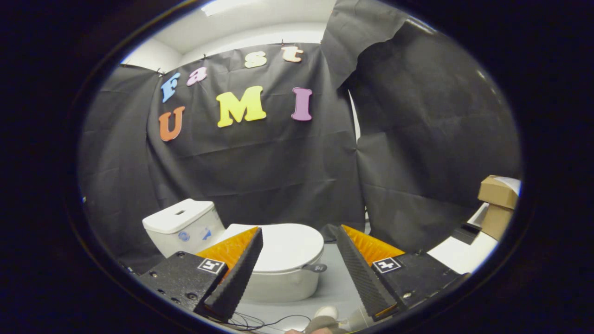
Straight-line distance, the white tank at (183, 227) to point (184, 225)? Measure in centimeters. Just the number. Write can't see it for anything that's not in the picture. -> 0.9
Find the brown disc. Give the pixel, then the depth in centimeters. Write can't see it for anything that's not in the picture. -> can't see it
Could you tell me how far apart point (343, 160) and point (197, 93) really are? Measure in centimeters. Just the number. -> 142.7
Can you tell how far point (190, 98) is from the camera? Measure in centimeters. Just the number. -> 92.3
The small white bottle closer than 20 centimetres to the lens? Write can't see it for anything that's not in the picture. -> can't see it
